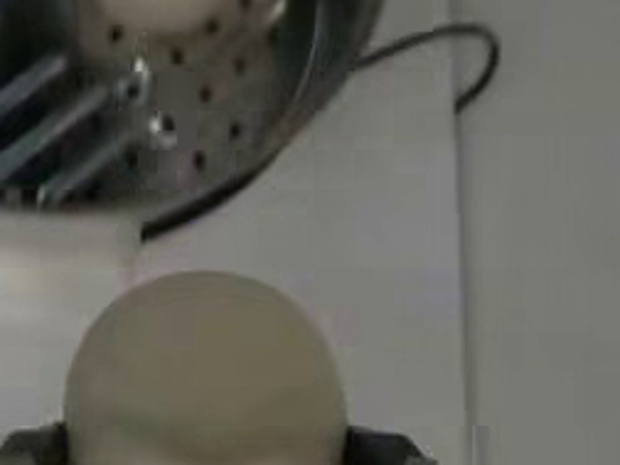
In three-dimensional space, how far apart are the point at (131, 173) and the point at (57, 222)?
roughly 81 millimetres
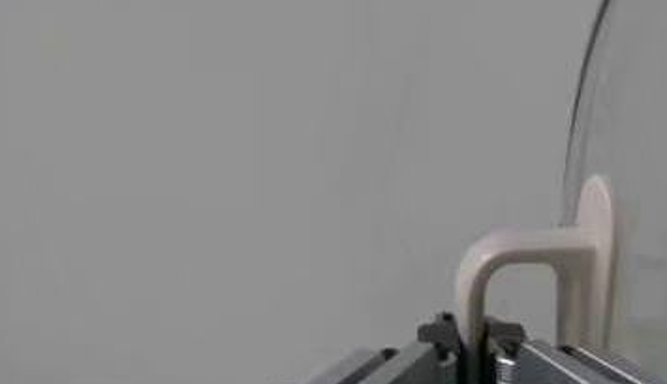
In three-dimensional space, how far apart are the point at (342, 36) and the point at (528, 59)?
roughly 163 millimetres
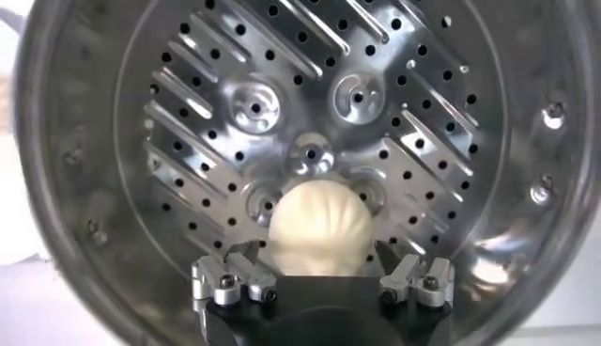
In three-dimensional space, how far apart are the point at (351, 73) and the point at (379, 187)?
roughly 87 millimetres
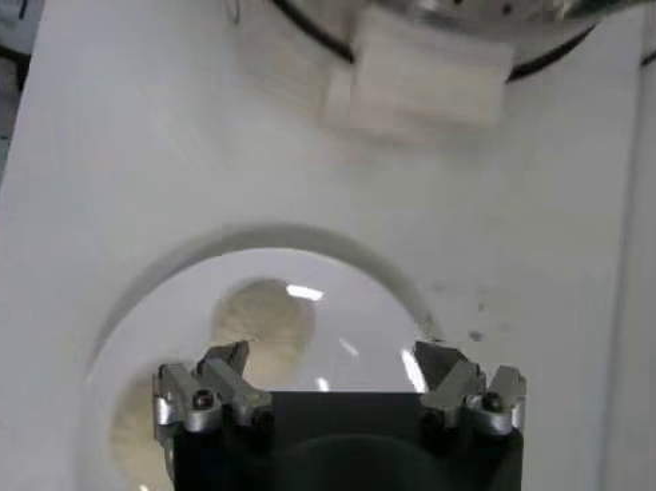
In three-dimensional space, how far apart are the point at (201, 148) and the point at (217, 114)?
roughly 36 millimetres
